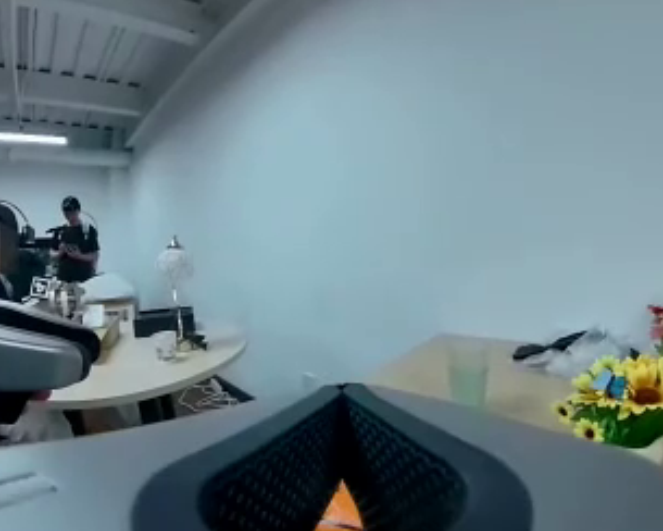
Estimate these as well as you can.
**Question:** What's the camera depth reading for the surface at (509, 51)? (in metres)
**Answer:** 0.82

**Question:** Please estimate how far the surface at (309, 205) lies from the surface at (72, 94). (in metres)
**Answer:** 3.39

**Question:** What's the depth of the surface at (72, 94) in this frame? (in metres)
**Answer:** 2.80

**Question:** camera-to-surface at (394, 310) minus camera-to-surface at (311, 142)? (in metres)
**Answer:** -0.23

